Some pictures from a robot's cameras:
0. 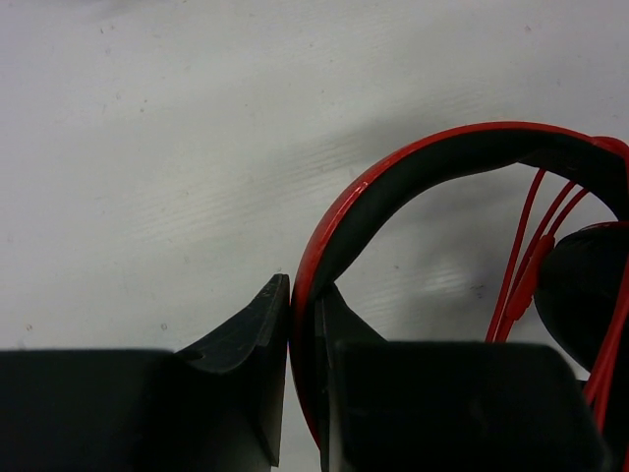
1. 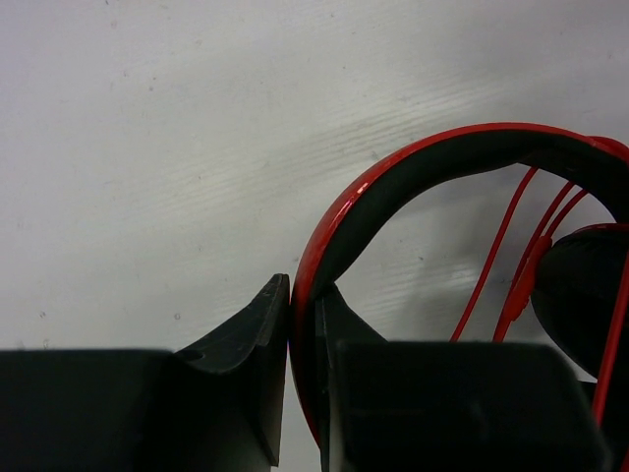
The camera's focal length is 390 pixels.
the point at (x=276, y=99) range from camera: 23 centimeters
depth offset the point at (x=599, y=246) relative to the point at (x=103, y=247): -10 centimeters
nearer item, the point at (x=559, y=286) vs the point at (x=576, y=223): the point at (x=559, y=286)
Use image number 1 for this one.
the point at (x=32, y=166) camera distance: 25 centimeters
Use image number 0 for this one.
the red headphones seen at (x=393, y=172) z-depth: 13 centimeters
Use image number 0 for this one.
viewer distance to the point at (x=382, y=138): 25 centimeters
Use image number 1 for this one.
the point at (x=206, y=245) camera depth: 24 centimeters
